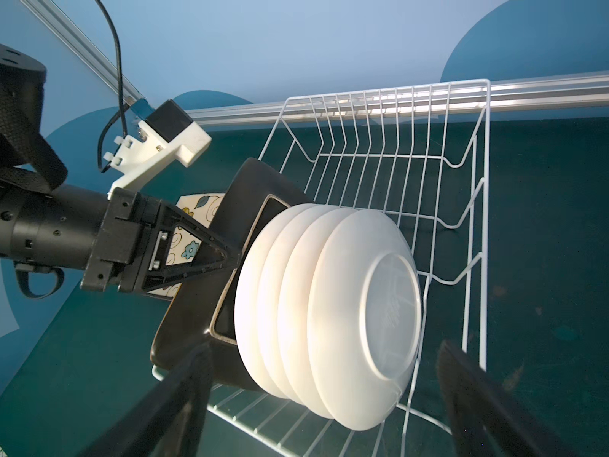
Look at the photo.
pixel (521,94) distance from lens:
33.0 centimeters
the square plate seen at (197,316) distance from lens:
22.9 centimeters
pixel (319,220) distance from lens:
25.8 centimeters
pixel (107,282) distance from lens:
18.1 centimeters
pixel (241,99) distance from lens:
60.2 centimeters
